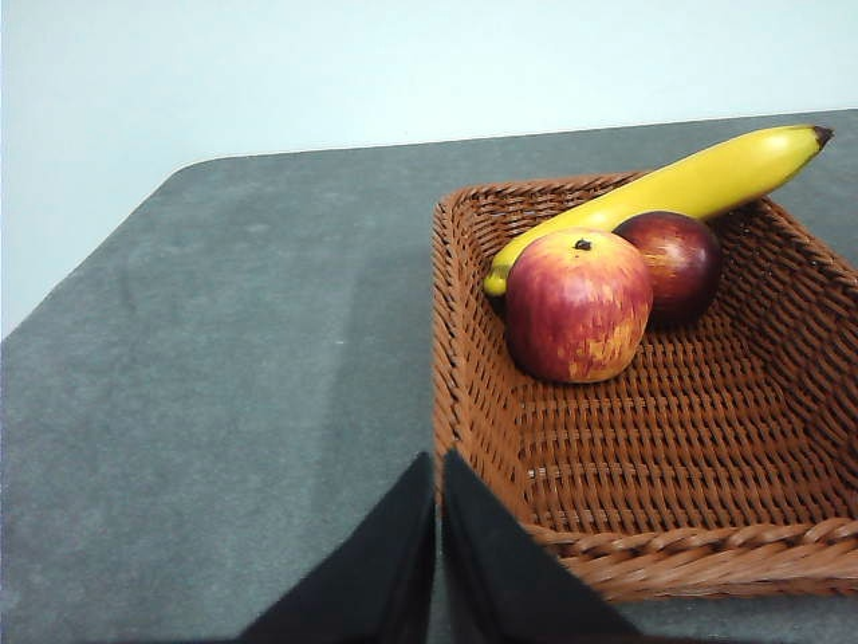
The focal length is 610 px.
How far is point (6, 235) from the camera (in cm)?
73.6
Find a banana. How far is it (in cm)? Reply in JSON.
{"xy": [669, 188], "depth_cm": 35.3}
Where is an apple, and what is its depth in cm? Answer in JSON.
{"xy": [578, 306], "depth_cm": 27.3}
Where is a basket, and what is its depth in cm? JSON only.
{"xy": [752, 562], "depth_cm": 16.9}
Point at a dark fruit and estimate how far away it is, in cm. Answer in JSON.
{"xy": [669, 262], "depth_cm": 31.1}
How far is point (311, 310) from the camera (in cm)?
40.1
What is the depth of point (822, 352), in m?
0.277
